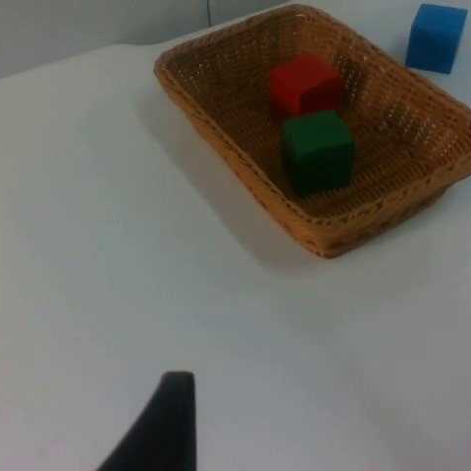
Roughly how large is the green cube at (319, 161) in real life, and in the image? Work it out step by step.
Actual size: about 6.6 cm
Opposite edges: (310, 115), (326, 189)
Size in the image = sqrt((326 - 310)^2 + (189 - 115)^2) = 76 px
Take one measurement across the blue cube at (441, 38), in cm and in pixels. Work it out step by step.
Actual size: about 4.8 cm
Opposite edges: (411, 33), (458, 42)
Size in the image = sqrt((458 - 411)^2 + (42 - 33)^2) = 48 px
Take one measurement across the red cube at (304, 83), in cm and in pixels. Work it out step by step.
Actual size: about 6.7 cm
Opposite edges: (270, 90), (339, 78)
Size in the image = sqrt((339 - 270)^2 + (90 - 78)^2) = 70 px
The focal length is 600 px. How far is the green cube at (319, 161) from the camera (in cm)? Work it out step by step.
Depth = focal length * actual size / size in the image = 600 * 6.6 / 76 = 52.1 cm
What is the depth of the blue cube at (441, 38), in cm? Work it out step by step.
Depth = focal length * actual size / size in the image = 600 * 4.8 / 48 = 60.0 cm
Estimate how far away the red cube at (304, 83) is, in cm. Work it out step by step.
Depth = focal length * actual size / size in the image = 600 * 6.7 / 70 = 57.4 cm
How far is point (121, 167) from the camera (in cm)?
59.4
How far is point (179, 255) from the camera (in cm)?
51.4
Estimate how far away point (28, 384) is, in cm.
44.5
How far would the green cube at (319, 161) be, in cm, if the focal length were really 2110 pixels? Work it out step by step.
Depth = focal length * actual size / size in the image = 2110 * 6.6 / 76 = 183.2 cm
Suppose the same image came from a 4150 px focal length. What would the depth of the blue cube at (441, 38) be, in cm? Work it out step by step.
Depth = focal length * actual size / size in the image = 4150 * 4.8 / 48 = 415.0 cm
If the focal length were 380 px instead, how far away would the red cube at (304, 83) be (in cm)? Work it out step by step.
Depth = focal length * actual size / size in the image = 380 * 6.7 / 70 = 36.4 cm
